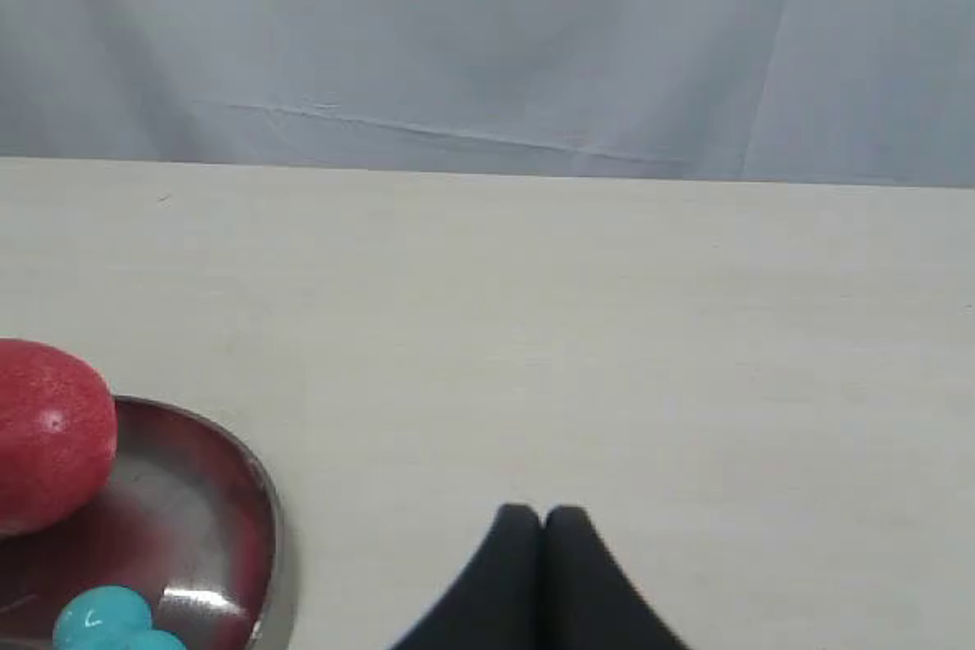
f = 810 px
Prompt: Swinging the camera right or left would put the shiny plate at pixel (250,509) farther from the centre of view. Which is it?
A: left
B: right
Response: B: right

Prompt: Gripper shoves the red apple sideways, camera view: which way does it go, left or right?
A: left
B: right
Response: A: left

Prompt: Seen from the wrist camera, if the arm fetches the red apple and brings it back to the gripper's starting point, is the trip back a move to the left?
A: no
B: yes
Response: A: no

